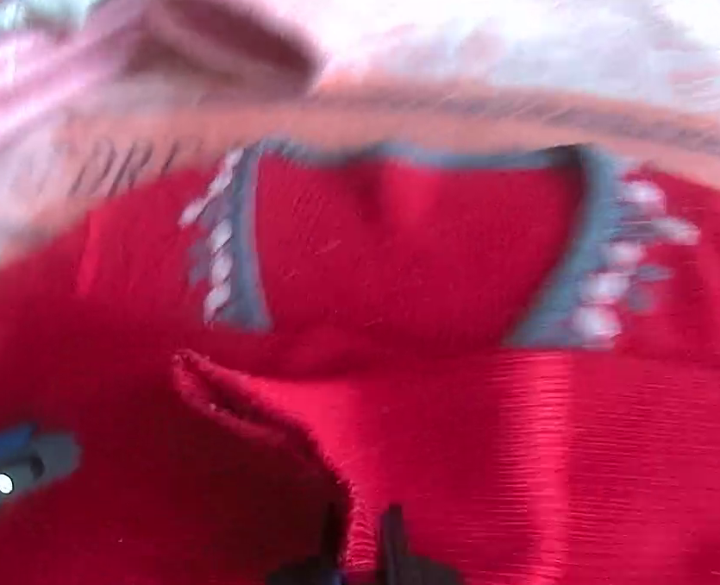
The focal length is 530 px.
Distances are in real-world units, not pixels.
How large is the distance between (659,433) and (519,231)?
9.2 centimetres

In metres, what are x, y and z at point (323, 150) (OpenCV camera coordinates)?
(-0.018, -0.070, 0.253)

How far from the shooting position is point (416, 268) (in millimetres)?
202

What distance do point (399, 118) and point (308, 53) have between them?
0.215 ft

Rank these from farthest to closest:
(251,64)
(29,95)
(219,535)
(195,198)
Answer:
1. (29,95)
2. (251,64)
3. (195,198)
4. (219,535)

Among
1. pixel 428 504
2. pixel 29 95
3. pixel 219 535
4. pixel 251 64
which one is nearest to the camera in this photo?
pixel 428 504

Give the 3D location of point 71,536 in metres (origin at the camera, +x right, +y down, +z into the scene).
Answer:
(-0.122, 0.097, 0.180)

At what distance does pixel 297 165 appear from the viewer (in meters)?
0.250

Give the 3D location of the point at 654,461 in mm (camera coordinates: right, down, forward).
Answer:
(87, 46, 132)

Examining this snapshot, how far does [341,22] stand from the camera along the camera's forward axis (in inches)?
10.54

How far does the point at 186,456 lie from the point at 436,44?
0.252 metres

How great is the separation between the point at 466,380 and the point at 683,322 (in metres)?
0.085

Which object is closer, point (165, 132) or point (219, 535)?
point (219, 535)

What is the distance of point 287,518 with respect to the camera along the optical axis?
0.153 meters

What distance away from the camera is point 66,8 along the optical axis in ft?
0.998

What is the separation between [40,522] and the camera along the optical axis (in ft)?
0.613

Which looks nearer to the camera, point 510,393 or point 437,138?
point 510,393

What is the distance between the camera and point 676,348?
154mm

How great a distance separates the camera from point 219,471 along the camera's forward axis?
17.0 cm

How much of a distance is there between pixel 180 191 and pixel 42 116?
0.800 ft

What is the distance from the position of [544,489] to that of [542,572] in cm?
2.2

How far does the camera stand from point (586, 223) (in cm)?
18.8
